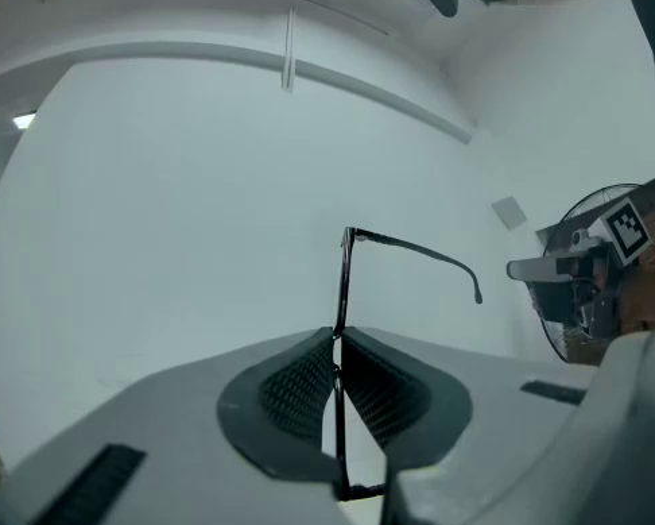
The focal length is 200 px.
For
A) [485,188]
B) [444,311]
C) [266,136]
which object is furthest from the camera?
[485,188]

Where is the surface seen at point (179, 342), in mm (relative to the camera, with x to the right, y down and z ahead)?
(-314, 181, 381)

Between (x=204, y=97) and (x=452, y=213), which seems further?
(x=452, y=213)

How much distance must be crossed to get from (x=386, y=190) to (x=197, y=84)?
775 mm

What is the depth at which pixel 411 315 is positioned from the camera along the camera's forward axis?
2.017ft

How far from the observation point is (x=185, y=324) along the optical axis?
392 millimetres

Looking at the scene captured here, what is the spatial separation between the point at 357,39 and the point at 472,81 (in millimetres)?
1011

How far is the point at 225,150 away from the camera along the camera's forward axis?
480 millimetres

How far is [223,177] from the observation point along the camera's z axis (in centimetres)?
46.9

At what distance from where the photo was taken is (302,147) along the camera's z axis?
575mm

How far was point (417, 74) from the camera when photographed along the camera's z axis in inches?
37.35

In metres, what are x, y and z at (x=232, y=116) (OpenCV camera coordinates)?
(-0.304, -0.442, 0.500)

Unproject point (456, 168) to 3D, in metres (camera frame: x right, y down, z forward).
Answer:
(0.713, -0.500, 0.921)

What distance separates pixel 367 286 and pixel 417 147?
28.43 inches

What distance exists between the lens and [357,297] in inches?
21.91

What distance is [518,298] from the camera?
93.1cm

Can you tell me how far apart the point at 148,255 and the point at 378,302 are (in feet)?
1.95

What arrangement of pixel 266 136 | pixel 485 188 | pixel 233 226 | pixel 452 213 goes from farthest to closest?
pixel 485 188, pixel 452 213, pixel 266 136, pixel 233 226

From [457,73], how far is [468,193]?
1304mm

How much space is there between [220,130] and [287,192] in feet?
0.94

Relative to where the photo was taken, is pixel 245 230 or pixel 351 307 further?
pixel 351 307

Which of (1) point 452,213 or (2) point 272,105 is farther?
(1) point 452,213

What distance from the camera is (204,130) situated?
0.46 meters
